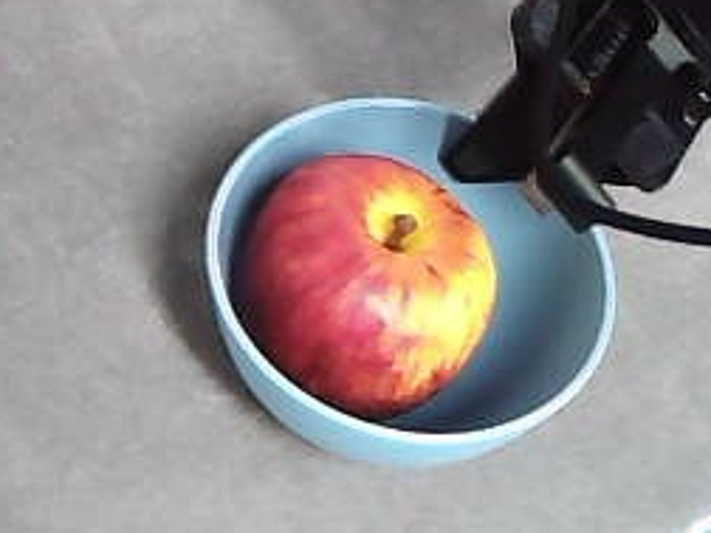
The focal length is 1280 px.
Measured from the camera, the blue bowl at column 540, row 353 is 0.396 m away.
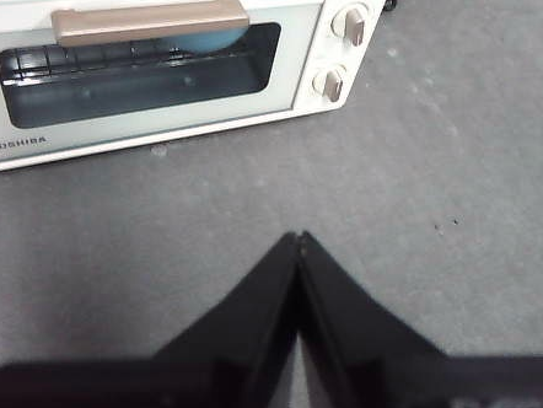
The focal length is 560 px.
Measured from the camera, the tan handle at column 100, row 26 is 0.371 m away.
